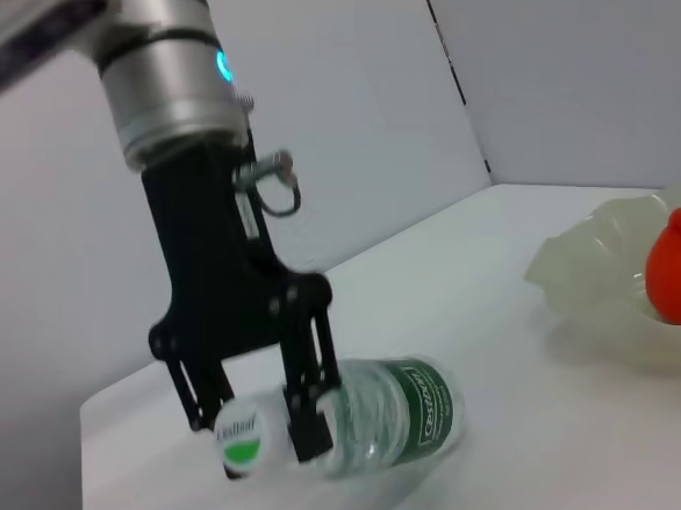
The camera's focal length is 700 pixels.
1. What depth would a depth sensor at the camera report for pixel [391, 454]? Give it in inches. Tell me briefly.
14.0 in, roughly.
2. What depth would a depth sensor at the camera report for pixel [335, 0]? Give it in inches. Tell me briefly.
34.0 in, roughly.
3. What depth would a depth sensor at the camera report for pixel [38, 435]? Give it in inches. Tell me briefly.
33.0 in, roughly.
